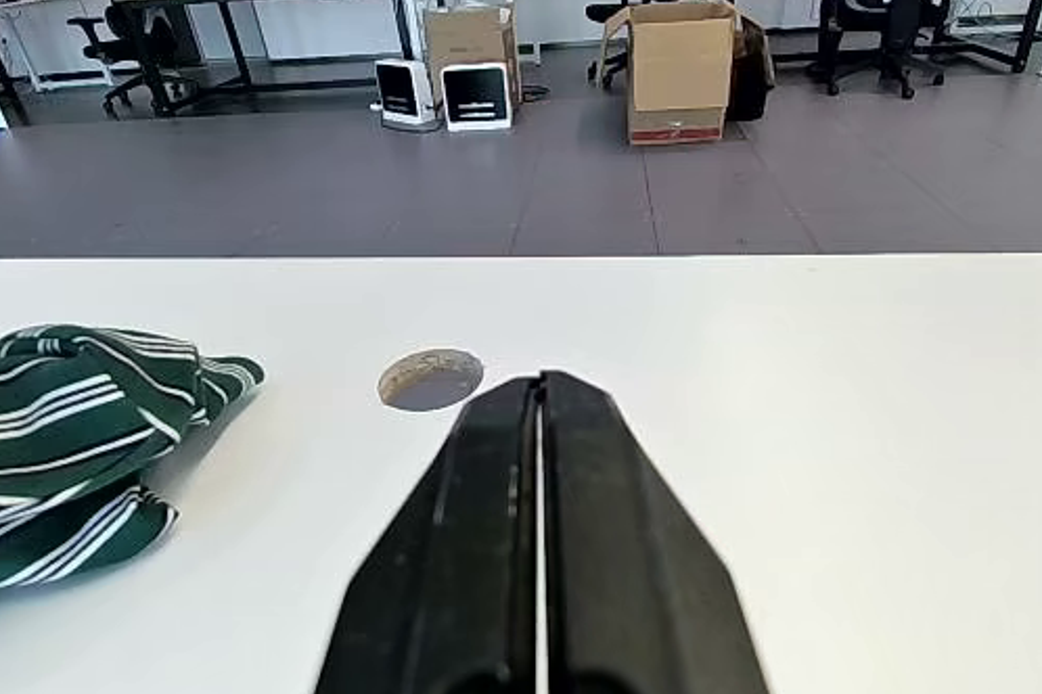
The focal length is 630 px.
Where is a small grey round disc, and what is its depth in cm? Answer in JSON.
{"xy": [432, 377], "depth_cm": 36.8}
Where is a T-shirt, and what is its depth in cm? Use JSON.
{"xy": [24, 448], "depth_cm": 27.7}
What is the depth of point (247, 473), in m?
0.31
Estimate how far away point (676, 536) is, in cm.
6.4
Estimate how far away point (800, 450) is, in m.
0.30
